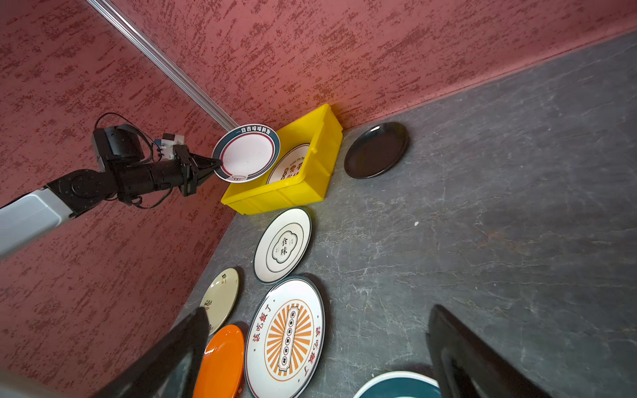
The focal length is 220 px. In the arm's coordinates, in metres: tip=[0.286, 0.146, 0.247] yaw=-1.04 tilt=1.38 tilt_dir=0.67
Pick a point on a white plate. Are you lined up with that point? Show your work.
White plate: pixel (284, 346)
Where the gripper would land if it went straight down: below the image
Offset right in the image ≈ -0.235 m
Offset up in the image ≈ 0.093 m
Image right, in the arm's axes = (cos(yaw), sin(yaw)) = (cos(-1.04), sin(-1.04)) = (0.506, -0.862)
Image up, in the arm's axes = (-sin(yaw), cos(yaw)) = (0.862, 0.506)
Move = offset right × image right + offset up × image up = -0.235 × (0.506, -0.862) + 0.093 × (0.862, 0.506) = (-0.039, 0.250) m
New position = tip + move = (0.286, 0.146) + (-0.039, 0.250) = (0.247, 0.396) m
Distance to move = √((-0.039)² + 0.250²) = 0.253 m
Lined up (within 0.02 m)? 0.253 ≥ 0.02, so no
